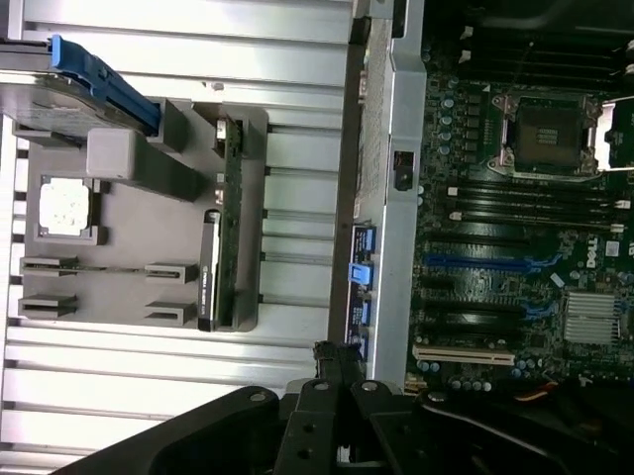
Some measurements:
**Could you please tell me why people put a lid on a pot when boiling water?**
A lid traps heat, so the water boils faster and uses less energy.

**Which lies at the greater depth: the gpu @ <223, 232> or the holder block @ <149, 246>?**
The holder block.

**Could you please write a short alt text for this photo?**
A robot gripper hovers near an open computer chassis, beside a grey holder containing computer parts.

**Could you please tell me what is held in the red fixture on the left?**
The fixture is grey, and it holds computer parts.

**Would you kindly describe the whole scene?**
A dark gripper reaches in from the bottom edge, above a ridged metallic surface. On the left, a grey fixture holds several computer components. On the right is an open computer case with a green circuit board inside.

